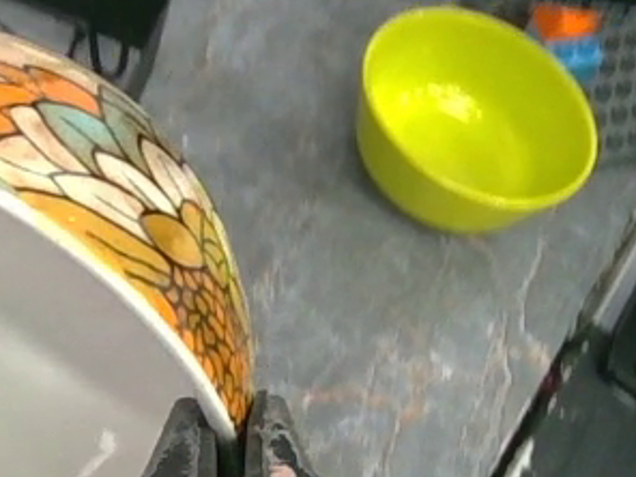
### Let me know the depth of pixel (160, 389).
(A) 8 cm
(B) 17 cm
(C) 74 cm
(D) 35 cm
B

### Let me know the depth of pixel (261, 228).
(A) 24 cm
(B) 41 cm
B

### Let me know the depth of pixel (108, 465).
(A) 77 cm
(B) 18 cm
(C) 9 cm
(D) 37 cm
B

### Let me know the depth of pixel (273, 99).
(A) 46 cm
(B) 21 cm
A

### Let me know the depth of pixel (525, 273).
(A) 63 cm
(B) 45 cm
B

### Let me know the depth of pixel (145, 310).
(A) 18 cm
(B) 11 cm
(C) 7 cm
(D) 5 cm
B

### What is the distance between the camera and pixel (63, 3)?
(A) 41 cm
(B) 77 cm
A

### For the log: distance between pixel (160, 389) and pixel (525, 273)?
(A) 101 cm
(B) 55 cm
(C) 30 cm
C

